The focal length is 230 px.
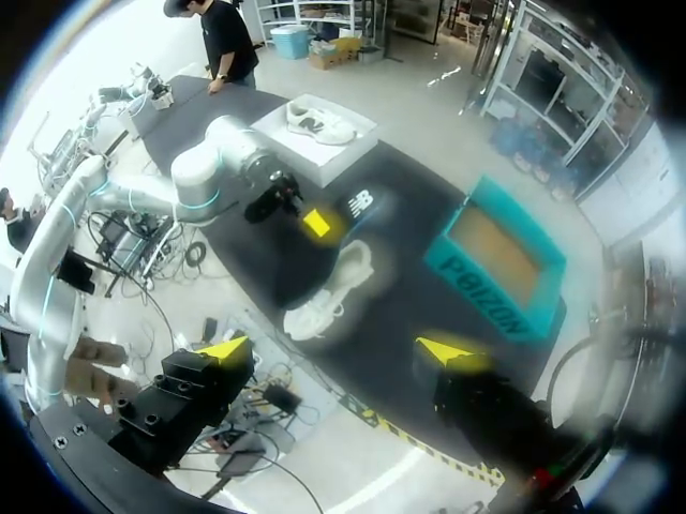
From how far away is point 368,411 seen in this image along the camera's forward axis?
108.0 cm

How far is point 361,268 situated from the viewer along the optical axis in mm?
529

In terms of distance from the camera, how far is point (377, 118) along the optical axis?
1.916 meters

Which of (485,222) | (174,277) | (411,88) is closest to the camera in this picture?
(485,222)

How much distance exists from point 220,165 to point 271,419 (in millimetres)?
1240

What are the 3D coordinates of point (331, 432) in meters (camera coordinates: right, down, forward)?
(-0.024, 1.008, 1.041)

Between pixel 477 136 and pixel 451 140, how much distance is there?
40.4 cm

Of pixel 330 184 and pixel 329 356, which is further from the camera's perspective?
pixel 330 184

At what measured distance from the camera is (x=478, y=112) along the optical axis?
1.944 metres

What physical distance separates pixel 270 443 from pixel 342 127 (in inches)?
54.37

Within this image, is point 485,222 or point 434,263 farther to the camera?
point 485,222

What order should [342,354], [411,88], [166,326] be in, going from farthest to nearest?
[411,88]
[166,326]
[342,354]

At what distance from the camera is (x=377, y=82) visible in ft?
7.057

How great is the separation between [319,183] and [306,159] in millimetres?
94

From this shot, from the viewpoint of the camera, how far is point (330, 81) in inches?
86.06

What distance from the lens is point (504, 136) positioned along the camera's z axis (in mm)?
1509

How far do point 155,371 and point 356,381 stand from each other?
1.721m

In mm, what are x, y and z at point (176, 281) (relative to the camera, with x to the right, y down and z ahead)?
(-1227, 165, 1425)

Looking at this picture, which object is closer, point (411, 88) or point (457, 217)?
point (457, 217)

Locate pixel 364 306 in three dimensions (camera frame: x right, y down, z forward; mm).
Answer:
(75, 122, 574)

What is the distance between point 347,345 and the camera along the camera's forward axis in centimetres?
54.5

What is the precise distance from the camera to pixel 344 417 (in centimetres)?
106.8

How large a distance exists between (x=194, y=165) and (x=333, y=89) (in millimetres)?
2574
